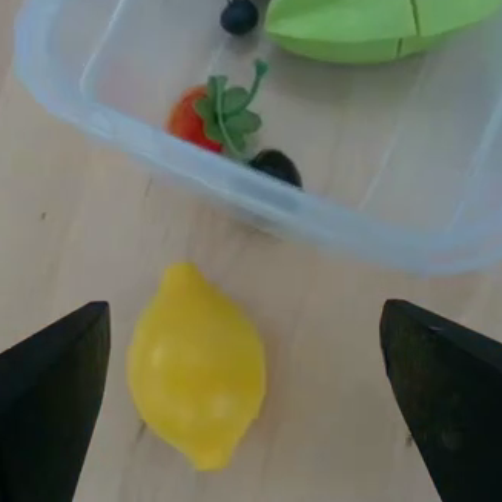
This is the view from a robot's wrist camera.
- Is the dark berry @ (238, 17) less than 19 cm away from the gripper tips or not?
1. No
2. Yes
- 2
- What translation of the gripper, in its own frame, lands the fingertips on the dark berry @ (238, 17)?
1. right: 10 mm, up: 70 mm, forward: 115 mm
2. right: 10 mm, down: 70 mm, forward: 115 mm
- 1
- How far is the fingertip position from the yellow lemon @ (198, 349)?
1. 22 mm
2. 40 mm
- 2
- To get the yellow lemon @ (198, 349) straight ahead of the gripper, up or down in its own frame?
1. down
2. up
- 1
